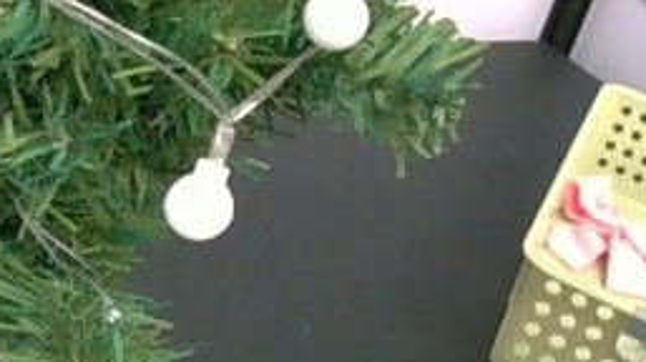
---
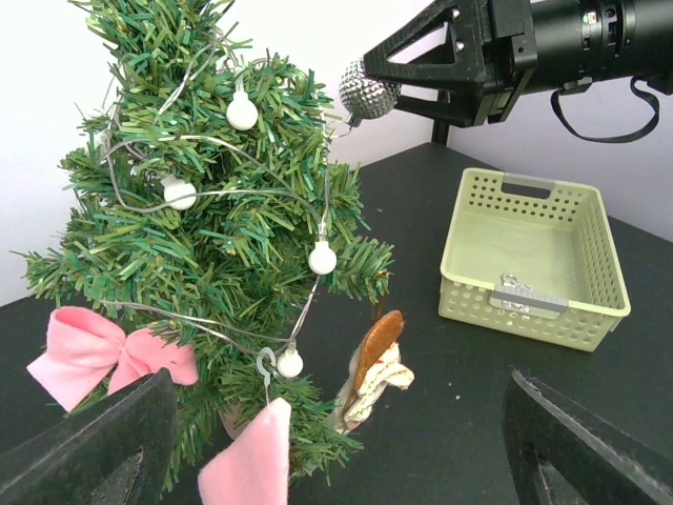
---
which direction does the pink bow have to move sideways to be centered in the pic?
Right
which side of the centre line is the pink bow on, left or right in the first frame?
Right
